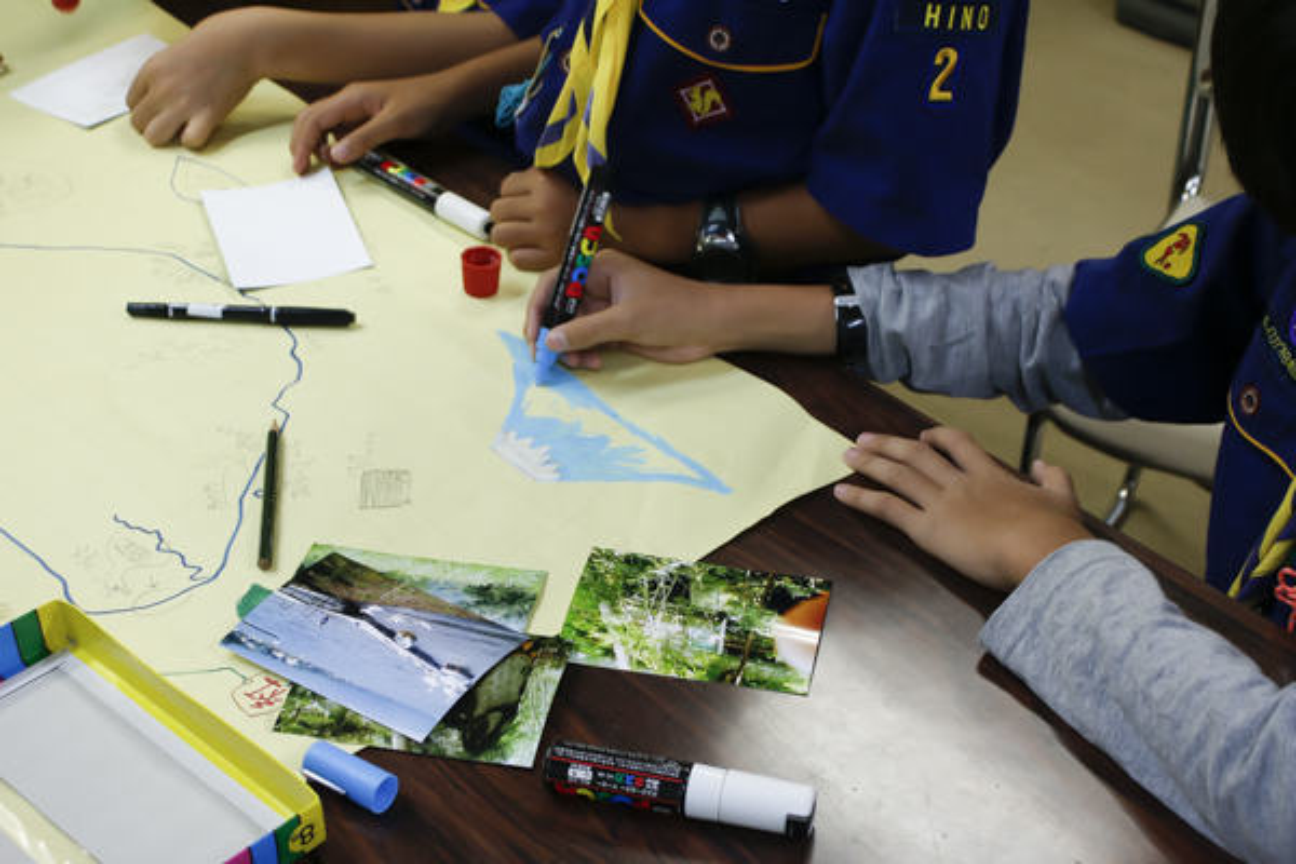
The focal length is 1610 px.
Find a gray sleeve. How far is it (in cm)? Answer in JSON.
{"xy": [977, 335], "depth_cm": 104.1}
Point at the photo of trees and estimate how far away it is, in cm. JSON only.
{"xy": [696, 621], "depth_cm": 82.5}
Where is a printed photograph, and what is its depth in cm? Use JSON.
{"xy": [376, 640], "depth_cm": 80.4}
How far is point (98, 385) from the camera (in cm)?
94.4
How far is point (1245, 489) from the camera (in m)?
0.984
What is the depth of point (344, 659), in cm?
79.3
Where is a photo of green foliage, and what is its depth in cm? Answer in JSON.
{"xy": [469, 722], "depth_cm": 77.2}
